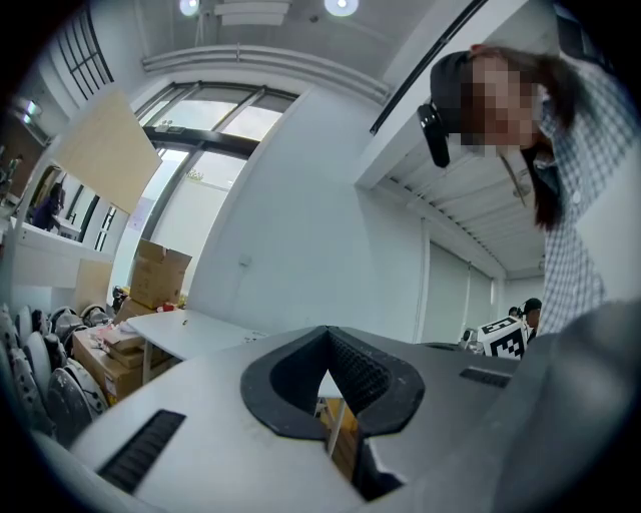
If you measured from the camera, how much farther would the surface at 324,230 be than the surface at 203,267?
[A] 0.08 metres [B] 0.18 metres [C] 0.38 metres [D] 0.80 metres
C
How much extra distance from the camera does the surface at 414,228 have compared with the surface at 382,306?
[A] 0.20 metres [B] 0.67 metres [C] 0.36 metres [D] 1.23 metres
C
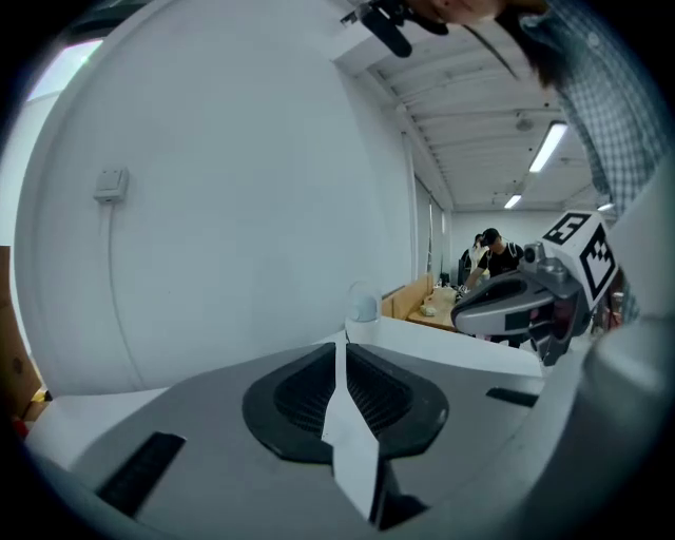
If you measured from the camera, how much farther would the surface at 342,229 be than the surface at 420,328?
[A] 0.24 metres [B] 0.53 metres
A
